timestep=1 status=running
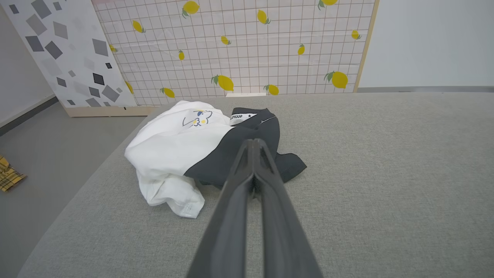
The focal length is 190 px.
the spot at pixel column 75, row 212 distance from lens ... 269 mm
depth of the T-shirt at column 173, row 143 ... 257 mm
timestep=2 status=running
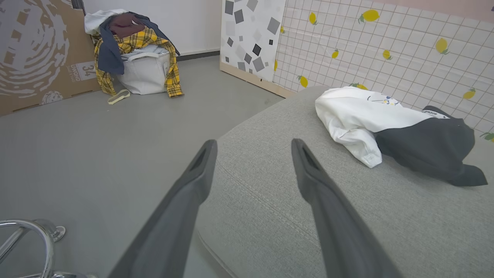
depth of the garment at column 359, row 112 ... 318 mm
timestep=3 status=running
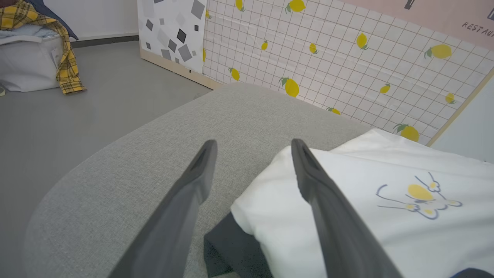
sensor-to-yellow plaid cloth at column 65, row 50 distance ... 859 mm
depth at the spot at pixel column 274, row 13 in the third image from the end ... 801 mm
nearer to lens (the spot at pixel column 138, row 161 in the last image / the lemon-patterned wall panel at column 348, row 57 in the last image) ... the spot at pixel column 138, row 161 in the last image
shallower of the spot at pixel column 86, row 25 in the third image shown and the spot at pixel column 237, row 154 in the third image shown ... the spot at pixel column 237, row 154 in the third image shown
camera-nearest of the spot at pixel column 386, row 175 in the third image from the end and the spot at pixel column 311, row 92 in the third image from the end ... the spot at pixel column 386, row 175 in the third image from the end
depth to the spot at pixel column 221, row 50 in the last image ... 1052 mm
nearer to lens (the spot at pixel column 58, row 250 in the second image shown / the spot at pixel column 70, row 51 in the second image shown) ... the spot at pixel column 58, row 250 in the second image shown
